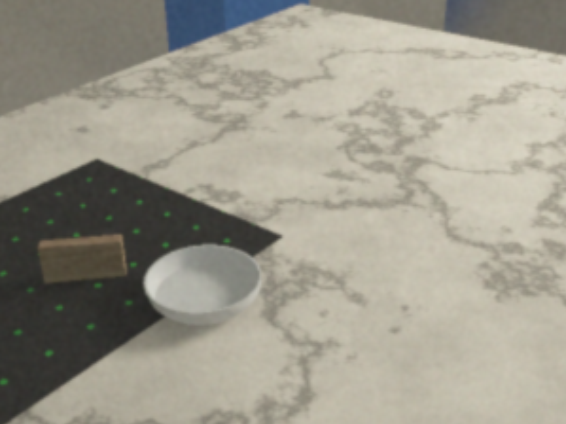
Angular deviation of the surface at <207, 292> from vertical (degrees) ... 90
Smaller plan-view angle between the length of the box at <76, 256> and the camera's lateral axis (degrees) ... 7
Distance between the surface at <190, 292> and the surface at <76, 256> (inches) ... 3.2
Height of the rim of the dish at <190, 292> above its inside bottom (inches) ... 0.5
